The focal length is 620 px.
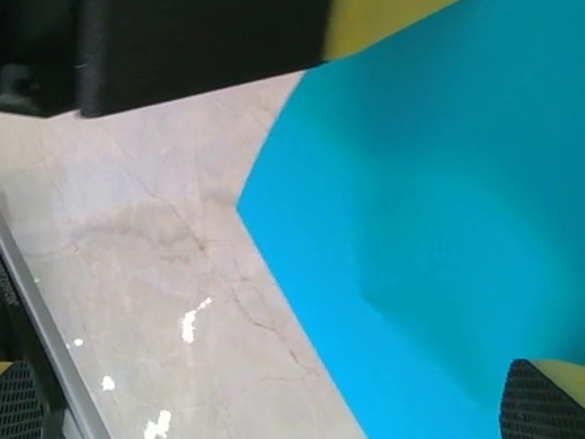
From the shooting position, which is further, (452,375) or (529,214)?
(452,375)

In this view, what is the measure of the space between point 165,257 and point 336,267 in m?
0.092

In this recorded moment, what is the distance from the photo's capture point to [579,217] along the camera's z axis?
0.353ft

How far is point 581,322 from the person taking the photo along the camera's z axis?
11.2 centimetres

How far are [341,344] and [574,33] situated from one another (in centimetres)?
9.3

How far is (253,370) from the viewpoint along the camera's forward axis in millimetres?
196

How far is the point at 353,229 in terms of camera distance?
0.491 feet

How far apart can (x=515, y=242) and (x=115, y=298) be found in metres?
0.198

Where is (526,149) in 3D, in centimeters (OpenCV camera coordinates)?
(4.2, -1.3, 11.2)

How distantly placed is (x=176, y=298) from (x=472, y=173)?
13.7 cm

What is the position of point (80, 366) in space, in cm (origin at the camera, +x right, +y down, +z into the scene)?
(-11.1, 7.6, 32.5)

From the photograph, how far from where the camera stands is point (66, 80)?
0.294ft

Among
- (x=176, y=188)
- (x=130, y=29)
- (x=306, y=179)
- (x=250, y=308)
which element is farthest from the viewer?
(x=176, y=188)

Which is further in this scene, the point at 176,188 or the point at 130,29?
the point at 176,188

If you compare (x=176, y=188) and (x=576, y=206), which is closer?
(x=576, y=206)

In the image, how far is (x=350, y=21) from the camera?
82 millimetres

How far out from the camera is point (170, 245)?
0.223 metres

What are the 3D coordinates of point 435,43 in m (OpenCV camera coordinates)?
(0.028, -0.035, 0.121)

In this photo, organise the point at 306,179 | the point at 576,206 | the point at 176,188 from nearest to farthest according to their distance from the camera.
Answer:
the point at 576,206 → the point at 306,179 → the point at 176,188

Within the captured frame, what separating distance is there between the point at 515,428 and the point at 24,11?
0.311ft

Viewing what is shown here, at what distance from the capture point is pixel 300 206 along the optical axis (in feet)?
0.533

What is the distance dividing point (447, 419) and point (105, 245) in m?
0.177

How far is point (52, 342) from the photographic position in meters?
0.355
